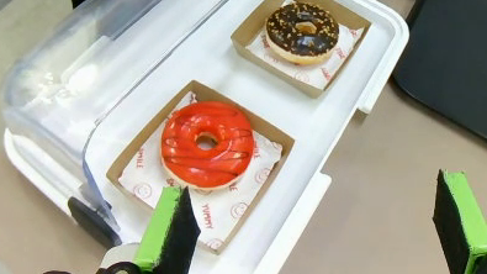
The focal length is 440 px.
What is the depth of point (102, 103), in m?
0.304
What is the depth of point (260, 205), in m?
0.426
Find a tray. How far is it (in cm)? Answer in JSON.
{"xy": [482, 52], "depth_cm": 64.7}
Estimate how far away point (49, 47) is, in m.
0.308
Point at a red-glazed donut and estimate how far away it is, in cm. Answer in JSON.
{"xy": [217, 167], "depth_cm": 41.1}
